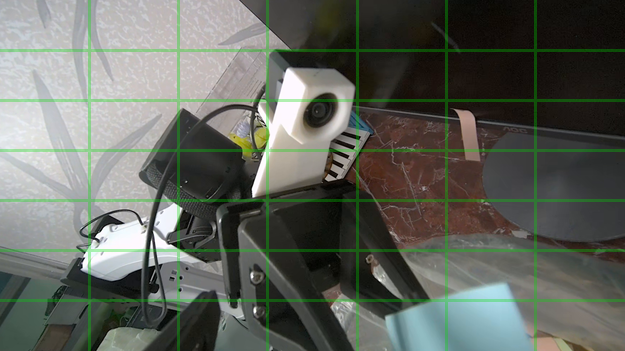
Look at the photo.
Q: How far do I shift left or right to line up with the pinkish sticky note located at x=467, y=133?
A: Right 20.0 centimetres
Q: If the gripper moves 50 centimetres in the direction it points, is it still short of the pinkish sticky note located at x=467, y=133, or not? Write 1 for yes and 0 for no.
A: 0
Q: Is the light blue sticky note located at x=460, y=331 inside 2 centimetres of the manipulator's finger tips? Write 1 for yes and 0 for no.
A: 0
